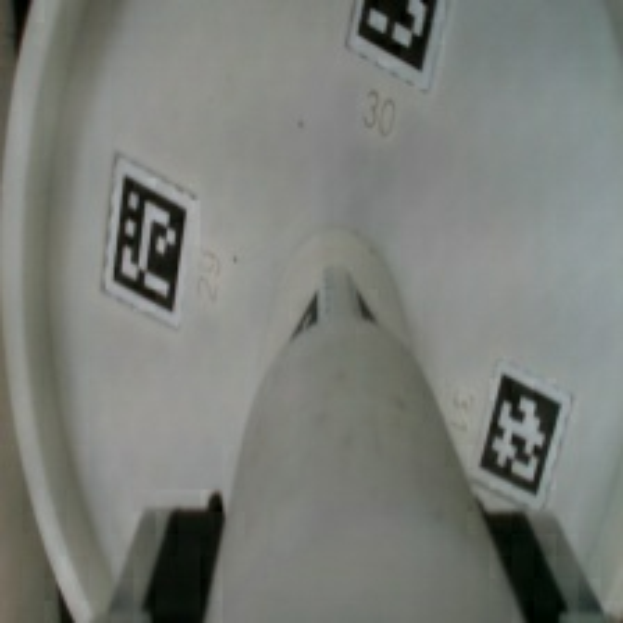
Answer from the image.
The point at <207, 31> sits twelve centimetres from the camera.
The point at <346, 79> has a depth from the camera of thirteen centimetres.
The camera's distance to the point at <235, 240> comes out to thirteen centimetres.
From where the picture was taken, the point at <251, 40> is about twelve centimetres away.
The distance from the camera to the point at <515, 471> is fourteen centimetres.
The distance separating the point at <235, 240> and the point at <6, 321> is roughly seven centimetres.
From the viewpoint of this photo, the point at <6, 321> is thirteen centimetres away.
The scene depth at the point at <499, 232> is thirteen centimetres.
